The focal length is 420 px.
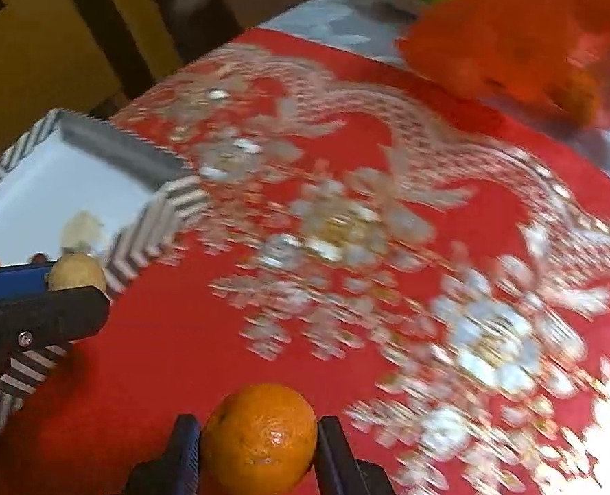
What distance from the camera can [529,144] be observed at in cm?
27.2

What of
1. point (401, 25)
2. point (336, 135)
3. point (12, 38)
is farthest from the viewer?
point (12, 38)

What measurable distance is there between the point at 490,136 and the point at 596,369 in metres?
0.175

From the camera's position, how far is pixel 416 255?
0.230m

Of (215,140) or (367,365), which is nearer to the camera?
(367,365)

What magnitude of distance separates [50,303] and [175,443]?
6.7 centimetres

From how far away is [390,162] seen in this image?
10.87 inches

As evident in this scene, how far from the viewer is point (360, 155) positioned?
0.283 m

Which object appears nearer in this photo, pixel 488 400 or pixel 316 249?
pixel 488 400

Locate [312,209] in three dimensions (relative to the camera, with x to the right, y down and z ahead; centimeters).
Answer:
(0.5, -2.4, 26.1)

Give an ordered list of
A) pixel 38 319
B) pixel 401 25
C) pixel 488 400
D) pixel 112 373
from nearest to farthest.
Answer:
pixel 38 319, pixel 488 400, pixel 112 373, pixel 401 25

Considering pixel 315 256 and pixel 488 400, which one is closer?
pixel 488 400

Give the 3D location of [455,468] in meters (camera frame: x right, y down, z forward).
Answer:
(0.071, 0.095, 0.162)

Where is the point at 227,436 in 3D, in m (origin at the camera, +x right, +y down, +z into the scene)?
(-0.019, 0.048, 0.098)

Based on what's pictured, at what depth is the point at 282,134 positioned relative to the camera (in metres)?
0.309

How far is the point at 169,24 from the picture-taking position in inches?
30.75

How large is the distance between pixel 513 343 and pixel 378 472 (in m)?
0.136

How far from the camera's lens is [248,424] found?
0.098 metres

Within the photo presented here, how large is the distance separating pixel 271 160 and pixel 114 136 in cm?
12.9

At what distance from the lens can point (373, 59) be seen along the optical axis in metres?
0.362

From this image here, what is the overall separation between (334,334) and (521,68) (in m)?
0.224

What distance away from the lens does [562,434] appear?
0.528 feet

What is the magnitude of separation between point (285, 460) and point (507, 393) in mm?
134
